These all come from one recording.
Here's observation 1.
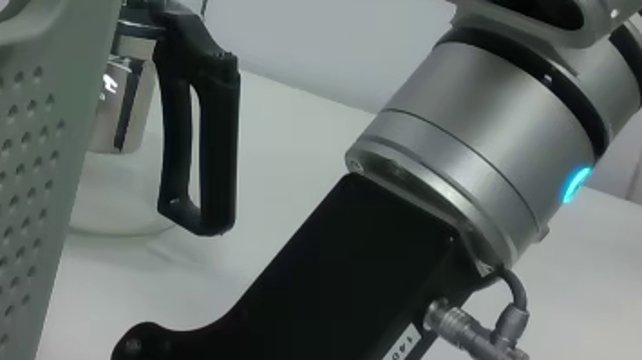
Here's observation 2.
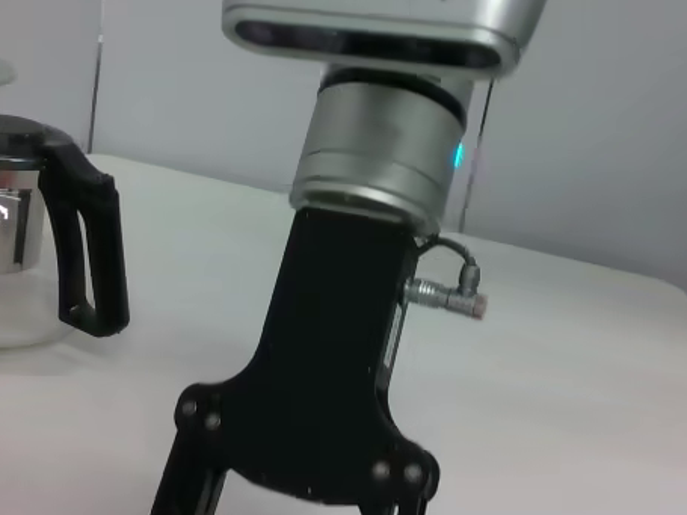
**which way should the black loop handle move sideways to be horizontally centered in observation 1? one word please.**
Right

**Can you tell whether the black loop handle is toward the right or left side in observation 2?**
Left

